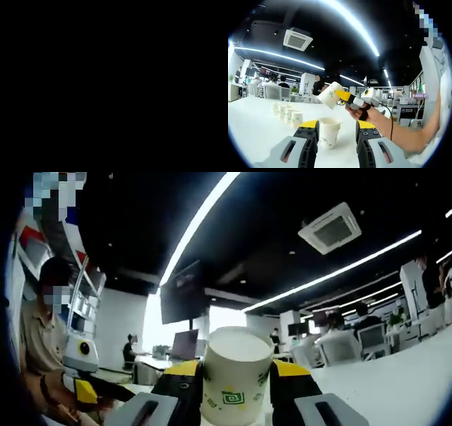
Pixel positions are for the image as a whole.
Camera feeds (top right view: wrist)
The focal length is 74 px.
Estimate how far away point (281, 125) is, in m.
0.246
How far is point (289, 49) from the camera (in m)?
2.427
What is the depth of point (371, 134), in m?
0.066
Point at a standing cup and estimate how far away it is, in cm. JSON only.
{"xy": [329, 132], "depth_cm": 17.7}
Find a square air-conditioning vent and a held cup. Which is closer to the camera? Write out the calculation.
Square air-conditioning vent: pixel (297, 39), depth ~ 166.2 cm
Held cup: pixel (329, 95), depth ~ 23.9 cm
Depths: 23.9 < 166.2
Closer: held cup
